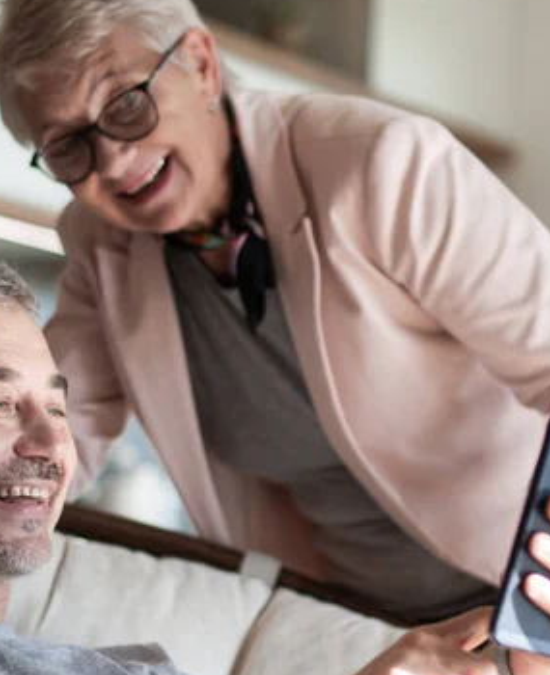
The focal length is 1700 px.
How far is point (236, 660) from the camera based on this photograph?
80.0 inches

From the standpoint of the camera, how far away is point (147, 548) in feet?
7.17

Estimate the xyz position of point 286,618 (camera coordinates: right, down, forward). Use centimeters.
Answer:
(1, 34, 207)

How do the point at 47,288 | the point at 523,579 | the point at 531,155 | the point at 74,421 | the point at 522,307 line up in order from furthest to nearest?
the point at 531,155 → the point at 47,288 → the point at 74,421 → the point at 522,307 → the point at 523,579

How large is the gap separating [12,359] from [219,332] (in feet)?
1.70

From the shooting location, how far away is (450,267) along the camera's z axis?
1902 millimetres

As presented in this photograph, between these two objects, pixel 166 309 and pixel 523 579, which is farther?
pixel 166 309

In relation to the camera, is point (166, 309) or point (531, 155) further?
point (531, 155)

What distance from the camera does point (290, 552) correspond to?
234 centimetres

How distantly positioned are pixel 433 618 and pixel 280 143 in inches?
26.3

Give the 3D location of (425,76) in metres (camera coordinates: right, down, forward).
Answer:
(0.40, -0.69, 4.58)

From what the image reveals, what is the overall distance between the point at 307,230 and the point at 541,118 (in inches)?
120

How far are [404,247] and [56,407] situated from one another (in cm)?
47

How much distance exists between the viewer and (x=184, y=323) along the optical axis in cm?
215

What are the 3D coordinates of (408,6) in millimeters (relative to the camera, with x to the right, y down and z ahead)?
(351, -872, 4563)

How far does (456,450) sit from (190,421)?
335 millimetres

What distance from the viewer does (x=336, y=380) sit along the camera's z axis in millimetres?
2013

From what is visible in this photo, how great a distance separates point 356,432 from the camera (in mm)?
2035

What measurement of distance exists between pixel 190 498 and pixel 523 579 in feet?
3.17

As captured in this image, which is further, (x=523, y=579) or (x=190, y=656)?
(x=190, y=656)

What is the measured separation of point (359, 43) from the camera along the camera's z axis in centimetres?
449

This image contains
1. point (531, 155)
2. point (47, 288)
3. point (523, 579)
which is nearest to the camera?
point (523, 579)

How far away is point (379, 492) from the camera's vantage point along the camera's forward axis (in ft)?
6.80
